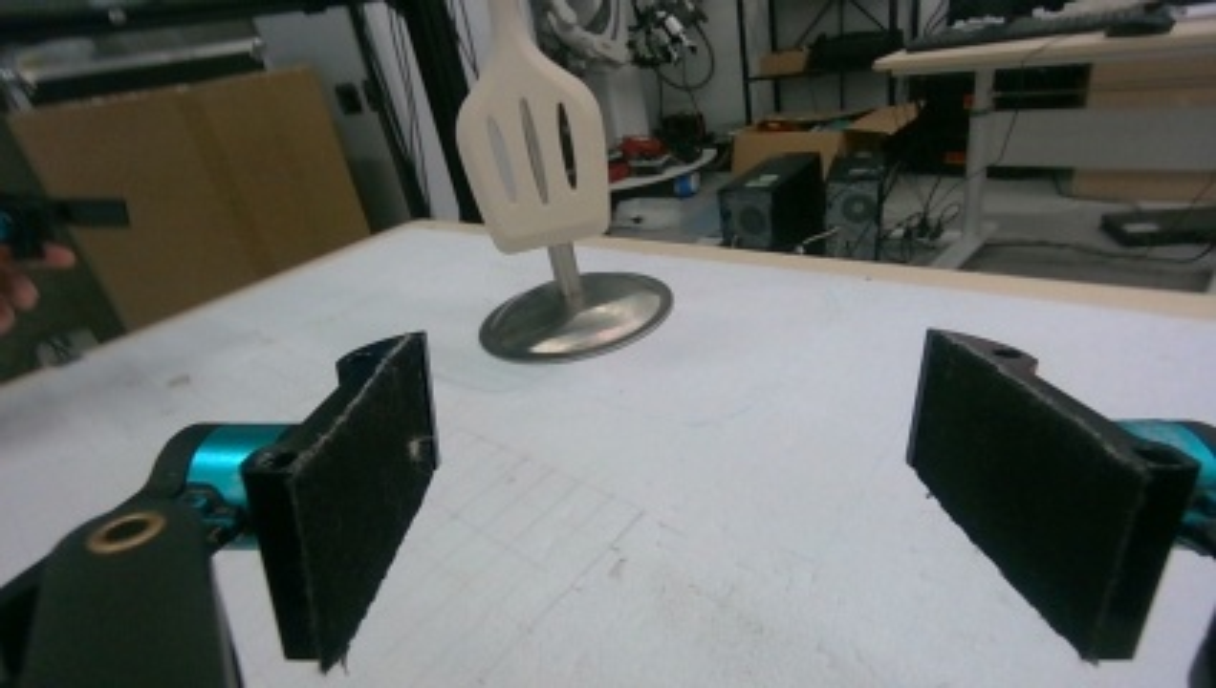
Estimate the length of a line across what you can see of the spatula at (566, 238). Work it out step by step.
Actual size ≈ 19.0 cm
Opposite edges: (544, 55), (581, 357)
Size in the image = √((581 − 544)² + (357 − 55)²) = 304 px
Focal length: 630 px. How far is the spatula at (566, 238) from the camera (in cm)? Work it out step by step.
Distance from the camera = focal length × actual size ÷ size in the image = 630 × 19.0 ÷ 304 = 39.4 cm
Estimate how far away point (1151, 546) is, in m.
0.061
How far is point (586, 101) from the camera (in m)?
0.398
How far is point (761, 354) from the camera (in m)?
0.373
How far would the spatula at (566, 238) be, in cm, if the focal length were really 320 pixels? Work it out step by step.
Distance from the camera = focal length × actual size ÷ size in the image = 320 × 19.0 ÷ 304 = 20.0 cm
